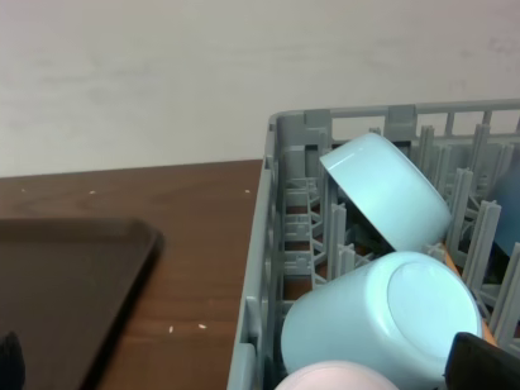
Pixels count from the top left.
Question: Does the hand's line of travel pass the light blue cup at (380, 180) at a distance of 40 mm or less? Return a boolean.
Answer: False

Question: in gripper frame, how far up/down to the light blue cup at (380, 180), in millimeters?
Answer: 25 mm down.

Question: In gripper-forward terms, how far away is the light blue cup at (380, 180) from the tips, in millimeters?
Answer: Around 203 mm.

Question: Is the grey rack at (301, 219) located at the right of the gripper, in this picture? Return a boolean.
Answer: True

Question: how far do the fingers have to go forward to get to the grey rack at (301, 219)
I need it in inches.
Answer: Around 12.9 in.

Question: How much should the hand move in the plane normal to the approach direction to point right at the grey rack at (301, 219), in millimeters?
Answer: 63 mm right, 112 mm down.

